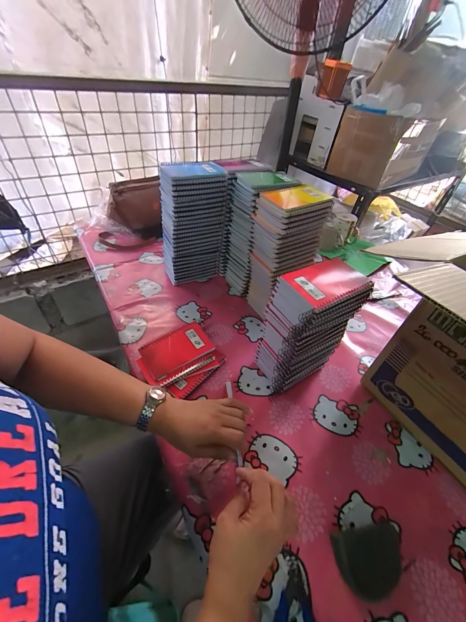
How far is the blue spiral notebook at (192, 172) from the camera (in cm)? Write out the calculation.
Edge pixels: (159, 172), (222, 168)
Real span ≈ 14.4 cm
Span in pixels = √((222 - 159)² + (172 - 168)²) = 63 px
Focal length ≈ 270 px
Depth = focal length · real span / span in pixels = 270 · 14.4 / 63 = 61.7 cm
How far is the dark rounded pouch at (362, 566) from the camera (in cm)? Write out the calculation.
Edge pixels: (372, 523), (371, 602)
Real span ≈ 10.4 cm
Span in pixels = √((372 - 371)² + (602 - 523)²) = 79 px
Depth = focal length · real span / span in pixels = 270 · 10.4 / 79 = 35.5 cm
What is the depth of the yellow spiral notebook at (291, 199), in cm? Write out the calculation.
Edge pixels: (259, 198), (332, 198)
Real span ≈ 14.9 cm
Span in pixels = 332 - 259 = 73 px
Depth = focal length · real span / span in pixels = 270 · 14.9 / 73 = 55.1 cm
